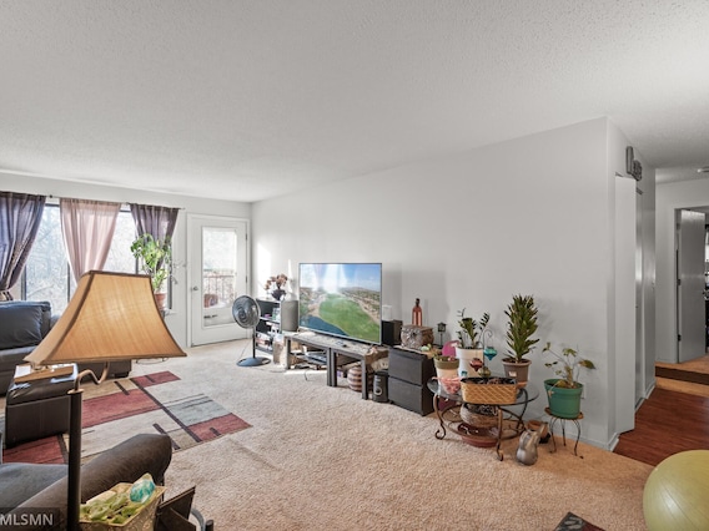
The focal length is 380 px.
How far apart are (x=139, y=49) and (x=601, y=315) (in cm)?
341

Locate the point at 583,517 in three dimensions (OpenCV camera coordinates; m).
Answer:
(1.24, 1.37, 1.98)

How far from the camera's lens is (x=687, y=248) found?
16.1ft

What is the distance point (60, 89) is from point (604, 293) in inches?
157

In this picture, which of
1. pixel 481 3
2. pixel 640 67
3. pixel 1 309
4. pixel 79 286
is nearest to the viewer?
pixel 79 286

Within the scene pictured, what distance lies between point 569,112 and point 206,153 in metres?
3.31

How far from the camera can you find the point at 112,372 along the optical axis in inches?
182

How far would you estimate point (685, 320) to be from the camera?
4.87 m

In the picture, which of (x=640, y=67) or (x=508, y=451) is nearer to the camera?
(x=640, y=67)

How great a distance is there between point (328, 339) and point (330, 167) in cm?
206

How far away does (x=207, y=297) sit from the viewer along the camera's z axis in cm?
658

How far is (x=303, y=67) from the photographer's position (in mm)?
2123

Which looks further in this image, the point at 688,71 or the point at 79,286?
the point at 688,71

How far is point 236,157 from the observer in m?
4.03

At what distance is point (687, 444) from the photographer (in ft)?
9.16

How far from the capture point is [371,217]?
464cm

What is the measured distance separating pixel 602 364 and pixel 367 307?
221 centimetres

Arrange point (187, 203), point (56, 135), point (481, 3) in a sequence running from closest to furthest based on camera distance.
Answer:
1. point (481, 3)
2. point (56, 135)
3. point (187, 203)

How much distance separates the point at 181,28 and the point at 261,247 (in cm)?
512

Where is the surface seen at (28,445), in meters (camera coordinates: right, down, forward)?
(-2.51, 1.39, 3.02)

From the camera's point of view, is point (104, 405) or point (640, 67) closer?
point (640, 67)

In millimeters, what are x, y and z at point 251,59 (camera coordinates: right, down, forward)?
(-550, -1114, 2052)

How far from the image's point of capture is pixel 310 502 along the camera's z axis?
219cm
